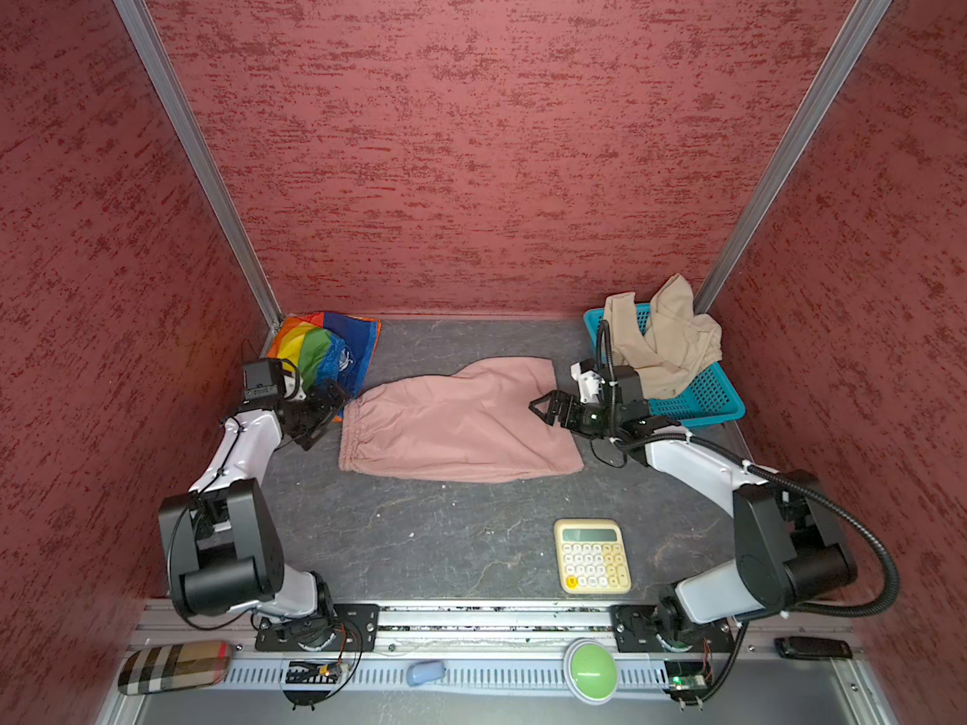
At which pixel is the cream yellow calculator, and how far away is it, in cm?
(591, 554), 82.1 cm
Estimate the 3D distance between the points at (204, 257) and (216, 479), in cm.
66.6
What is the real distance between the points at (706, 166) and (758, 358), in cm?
45.2
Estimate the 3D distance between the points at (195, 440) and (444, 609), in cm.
60.8
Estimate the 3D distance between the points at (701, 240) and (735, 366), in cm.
32.8
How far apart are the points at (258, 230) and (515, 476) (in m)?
0.842
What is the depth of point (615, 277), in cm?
117.7
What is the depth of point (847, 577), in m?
0.452
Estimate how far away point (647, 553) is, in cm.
83.9
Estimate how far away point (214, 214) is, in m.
0.999
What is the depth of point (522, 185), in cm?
96.6
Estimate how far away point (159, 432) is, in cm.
80.2
